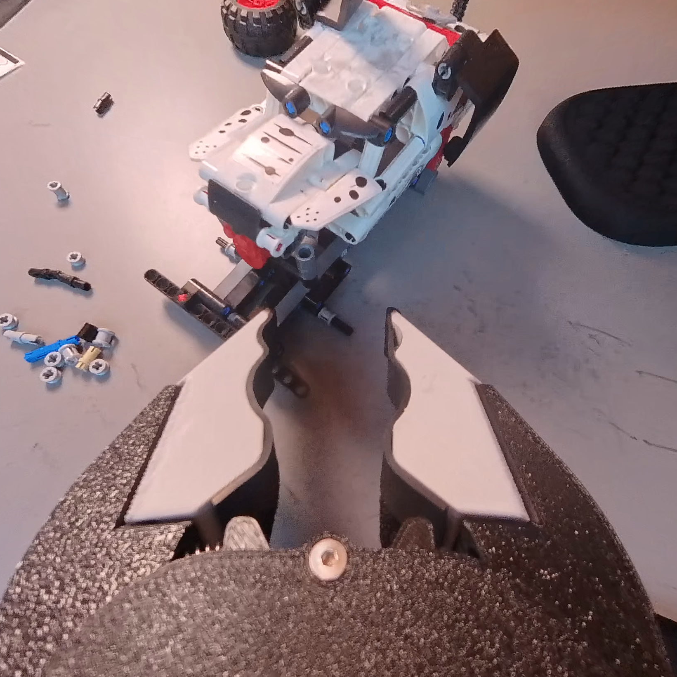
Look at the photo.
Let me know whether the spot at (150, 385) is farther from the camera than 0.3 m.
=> no
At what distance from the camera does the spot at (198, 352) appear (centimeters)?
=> Depth: 17.0 cm.
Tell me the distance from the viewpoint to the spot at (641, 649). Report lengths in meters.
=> Estimated at 0.045 m.
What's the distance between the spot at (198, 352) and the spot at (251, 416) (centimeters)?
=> About 10.1 cm apart.
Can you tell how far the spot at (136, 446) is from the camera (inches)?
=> Estimated at 2.9 in.
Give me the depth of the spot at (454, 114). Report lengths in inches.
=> 6.0 in from the camera.
